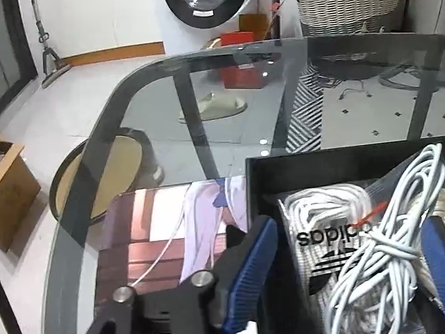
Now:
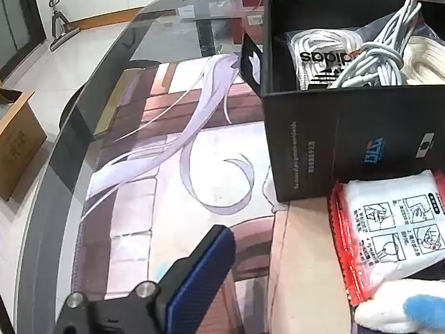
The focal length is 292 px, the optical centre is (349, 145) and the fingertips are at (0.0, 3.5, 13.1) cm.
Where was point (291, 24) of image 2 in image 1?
[282, 179]
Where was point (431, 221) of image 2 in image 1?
out of view
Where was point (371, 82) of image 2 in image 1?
[380, 286]
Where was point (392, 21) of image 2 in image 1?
[405, 186]
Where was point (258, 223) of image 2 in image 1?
out of view
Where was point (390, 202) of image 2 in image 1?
out of view
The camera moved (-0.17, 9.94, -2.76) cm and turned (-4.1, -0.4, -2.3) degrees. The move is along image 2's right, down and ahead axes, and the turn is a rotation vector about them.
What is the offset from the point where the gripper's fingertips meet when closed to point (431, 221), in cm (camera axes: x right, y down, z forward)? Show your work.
Same point in image 1: out of view, so can't triangulate
Depth by eye ~ 13.3 cm
Right of the camera ~ 3.9 cm
Down from the camera ~ 3.7 cm
Offset = (right, down, depth) - fingertips = (3.9, 3.7, 13.3) - (0.0, 3.5, 13.1) = (3.9, 0.2, 0.2) cm
If I closed now, would that point be between the fingertips? maybe
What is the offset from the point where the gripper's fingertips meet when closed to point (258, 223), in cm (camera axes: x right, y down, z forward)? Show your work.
Same point in image 1: out of view, so can't triangulate
Depth by eye ~ 14.8 cm
Right of the camera ~ -5.0 cm
Down from the camera ~ 4.2 cm
Offset = (right, down, depth) - fingertips = (-5.0, 4.2, 14.8) - (0.0, 3.5, 13.1) = (-5.0, 0.7, 1.7) cm
If I closed now, would that point be between the fingertips? no
